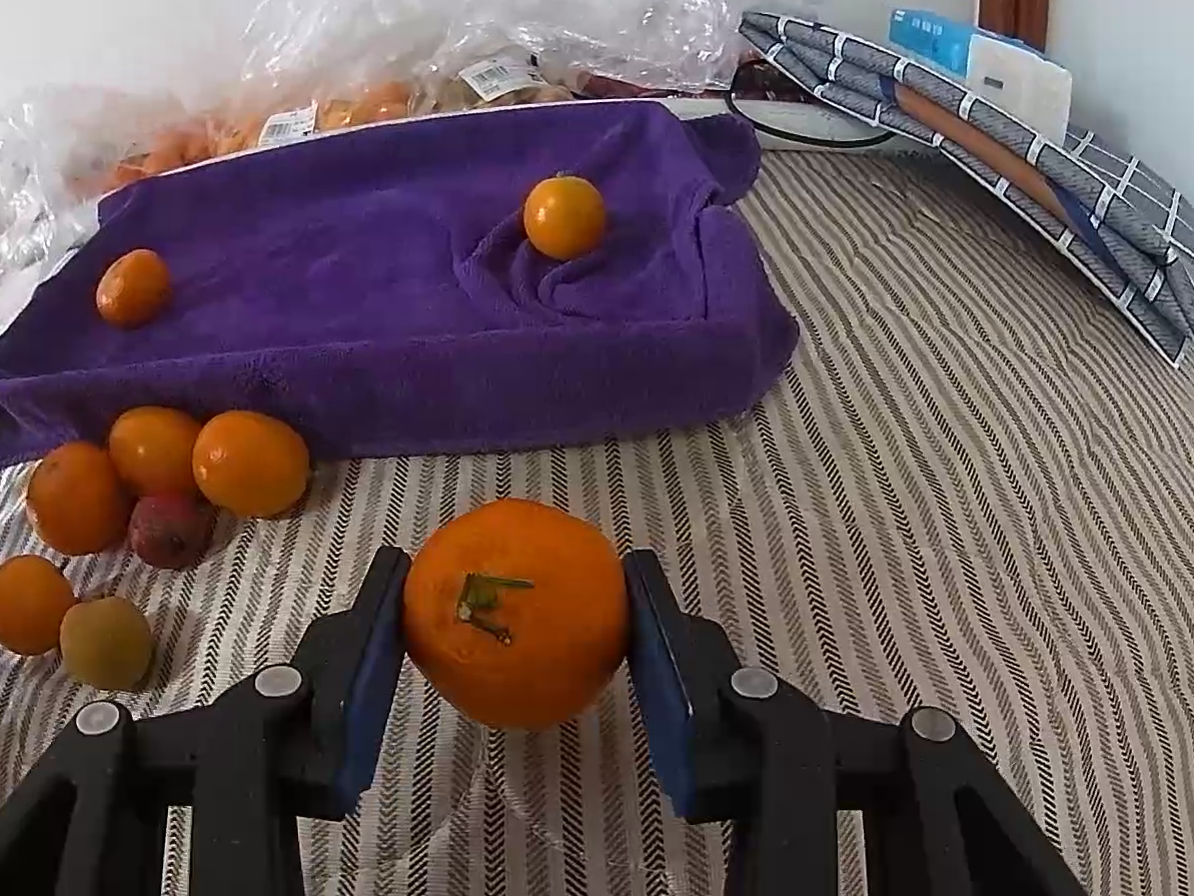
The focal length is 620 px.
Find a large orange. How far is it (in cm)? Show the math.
Pixel: (516, 588)
Endpoints: (403, 614), (627, 614)
Apparent span = 627 − 403 = 224 px
True span ≈ 3.7 cm
Depth = focal length × true span ÷ apparent span = 620 × 3.7 ÷ 224 = 10.2 cm
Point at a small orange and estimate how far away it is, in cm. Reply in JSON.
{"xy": [250, 462], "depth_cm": 16.3}
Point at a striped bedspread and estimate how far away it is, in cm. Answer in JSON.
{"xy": [979, 507], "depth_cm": 14.1}
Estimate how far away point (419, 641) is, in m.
0.097
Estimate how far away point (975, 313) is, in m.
0.200
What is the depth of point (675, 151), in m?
0.249
